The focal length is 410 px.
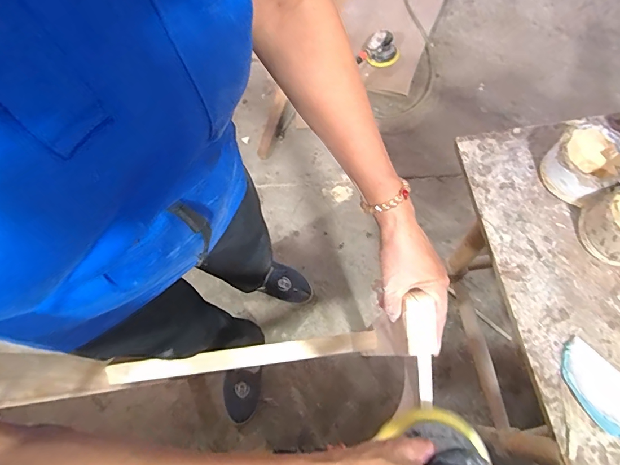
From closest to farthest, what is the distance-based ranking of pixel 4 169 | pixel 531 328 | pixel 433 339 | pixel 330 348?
pixel 4 169 → pixel 433 339 → pixel 531 328 → pixel 330 348

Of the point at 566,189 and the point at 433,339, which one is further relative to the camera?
the point at 566,189

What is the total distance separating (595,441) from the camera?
40.1 centimetres

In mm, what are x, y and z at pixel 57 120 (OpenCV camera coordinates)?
(-100, -44, 169)

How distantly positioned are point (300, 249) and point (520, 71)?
99.7 cm

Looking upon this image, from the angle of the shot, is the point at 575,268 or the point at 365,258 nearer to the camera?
the point at 575,268

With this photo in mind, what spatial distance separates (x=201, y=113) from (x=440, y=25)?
4.998 ft

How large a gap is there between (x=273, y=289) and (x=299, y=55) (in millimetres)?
856

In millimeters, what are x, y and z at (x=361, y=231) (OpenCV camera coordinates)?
(156, -2, 1207)

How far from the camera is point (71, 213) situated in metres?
0.185

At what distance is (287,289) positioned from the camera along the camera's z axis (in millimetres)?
1113

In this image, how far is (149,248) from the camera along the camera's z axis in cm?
34.7

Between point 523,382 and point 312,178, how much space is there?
2.662 feet

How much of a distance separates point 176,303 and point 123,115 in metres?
0.494

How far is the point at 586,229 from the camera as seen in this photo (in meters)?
0.468

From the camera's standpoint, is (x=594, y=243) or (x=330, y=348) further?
(x=330, y=348)

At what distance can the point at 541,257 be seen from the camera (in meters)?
0.478

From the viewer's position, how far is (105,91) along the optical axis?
17.6 centimetres

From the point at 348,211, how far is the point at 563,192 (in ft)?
2.543

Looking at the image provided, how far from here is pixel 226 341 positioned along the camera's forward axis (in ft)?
2.573

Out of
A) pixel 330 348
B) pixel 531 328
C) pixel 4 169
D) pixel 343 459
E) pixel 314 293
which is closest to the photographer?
pixel 4 169

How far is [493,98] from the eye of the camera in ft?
4.424

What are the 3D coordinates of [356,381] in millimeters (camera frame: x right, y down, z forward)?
(122, 383, 1047)
